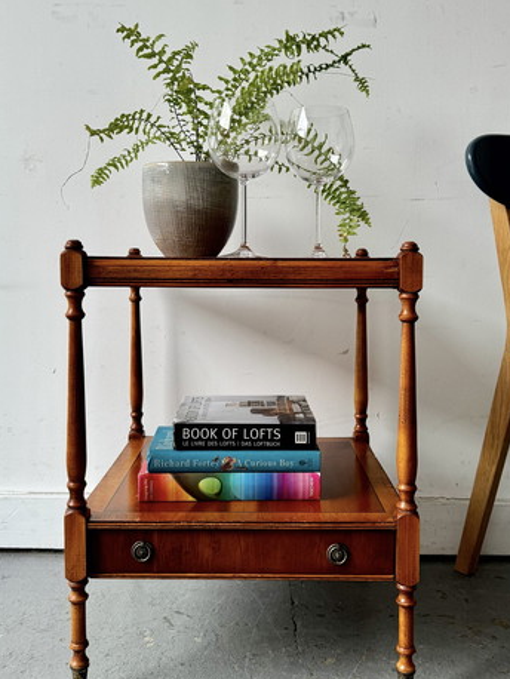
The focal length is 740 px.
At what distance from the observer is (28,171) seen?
4.71ft

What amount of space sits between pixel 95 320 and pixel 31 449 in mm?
288

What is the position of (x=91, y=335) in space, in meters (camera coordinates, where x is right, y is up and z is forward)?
(-0.33, 0.01, 1.47)

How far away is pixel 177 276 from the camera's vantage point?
37.0 inches

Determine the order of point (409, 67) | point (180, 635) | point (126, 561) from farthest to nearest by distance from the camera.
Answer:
point (409, 67), point (180, 635), point (126, 561)

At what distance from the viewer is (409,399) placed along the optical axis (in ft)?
3.14

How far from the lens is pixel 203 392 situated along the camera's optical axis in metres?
1.48

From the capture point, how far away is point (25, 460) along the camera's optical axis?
148 cm

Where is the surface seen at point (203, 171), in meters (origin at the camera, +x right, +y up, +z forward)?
(-0.07, 0.24, 1.04)

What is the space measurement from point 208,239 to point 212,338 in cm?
44

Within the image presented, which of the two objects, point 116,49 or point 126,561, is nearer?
point 126,561

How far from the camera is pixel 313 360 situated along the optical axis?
147 centimetres

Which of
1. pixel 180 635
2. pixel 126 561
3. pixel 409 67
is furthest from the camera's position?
pixel 409 67

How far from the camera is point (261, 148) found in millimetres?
1051

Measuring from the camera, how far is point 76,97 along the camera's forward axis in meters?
1.42

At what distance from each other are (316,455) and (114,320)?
619 mm

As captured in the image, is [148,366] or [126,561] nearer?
[126,561]

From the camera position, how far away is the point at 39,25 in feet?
4.63

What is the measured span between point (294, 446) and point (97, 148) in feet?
2.48

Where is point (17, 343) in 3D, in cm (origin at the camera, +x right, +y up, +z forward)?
(-47, -1, 147)

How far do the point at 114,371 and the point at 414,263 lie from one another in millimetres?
752

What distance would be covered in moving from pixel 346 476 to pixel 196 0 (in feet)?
3.08

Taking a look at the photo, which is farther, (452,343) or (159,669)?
(452,343)
